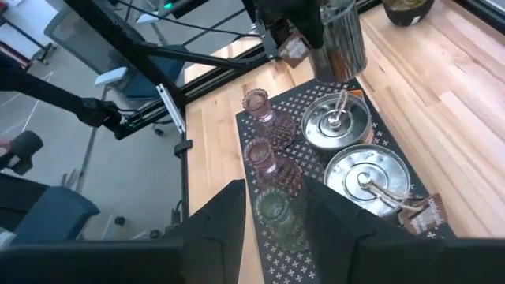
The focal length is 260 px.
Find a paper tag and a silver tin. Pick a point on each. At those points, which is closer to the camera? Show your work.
Paper tag: pixel (295, 50), depth ≈ 33.0 cm
Silver tin: pixel (371, 161), depth ≈ 25.1 cm
Depths: 25.1 < 33.0
Closer: silver tin
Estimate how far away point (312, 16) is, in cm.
27.9
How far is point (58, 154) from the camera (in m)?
2.885
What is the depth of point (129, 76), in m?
1.927
